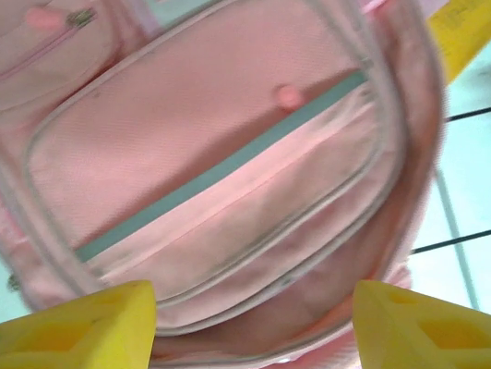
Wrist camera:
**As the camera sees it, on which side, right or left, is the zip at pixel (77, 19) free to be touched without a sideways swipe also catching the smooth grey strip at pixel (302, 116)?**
Left

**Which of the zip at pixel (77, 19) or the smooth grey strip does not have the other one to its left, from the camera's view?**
The zip

